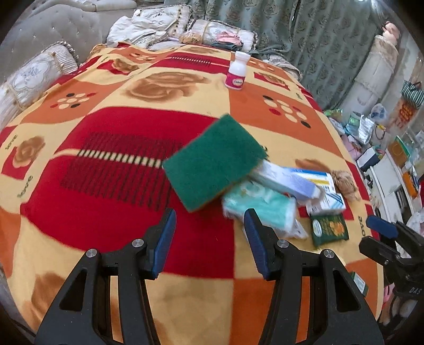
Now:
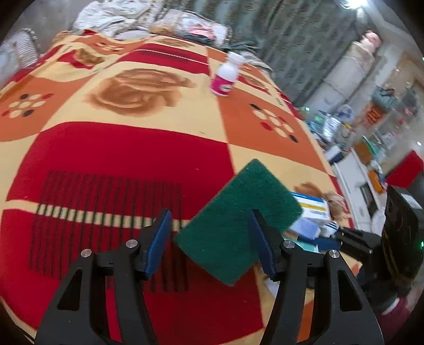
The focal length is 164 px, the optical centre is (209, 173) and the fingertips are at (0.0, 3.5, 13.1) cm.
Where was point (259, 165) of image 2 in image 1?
[228, 117]
